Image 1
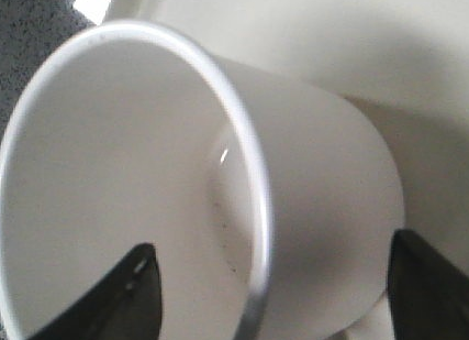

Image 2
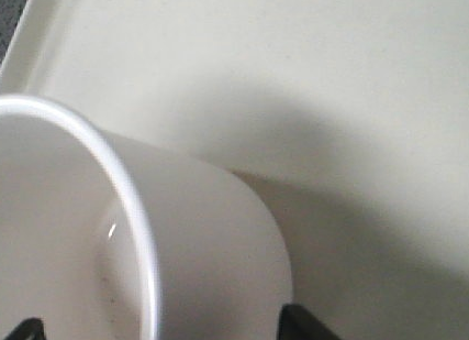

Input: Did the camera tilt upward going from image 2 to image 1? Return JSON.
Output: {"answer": "no"}
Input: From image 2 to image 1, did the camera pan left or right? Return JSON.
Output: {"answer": "left"}
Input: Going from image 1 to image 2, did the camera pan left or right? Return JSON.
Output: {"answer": "right"}
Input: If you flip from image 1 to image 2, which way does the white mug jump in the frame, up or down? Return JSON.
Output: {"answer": "down"}
